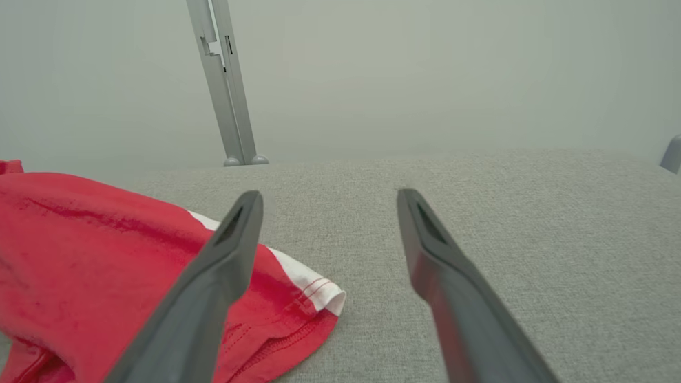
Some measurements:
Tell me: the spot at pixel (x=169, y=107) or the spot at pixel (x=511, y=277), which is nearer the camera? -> the spot at pixel (x=511, y=277)
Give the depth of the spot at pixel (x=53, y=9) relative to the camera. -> 60.3 cm
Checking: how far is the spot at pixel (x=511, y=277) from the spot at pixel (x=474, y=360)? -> 22.5 cm
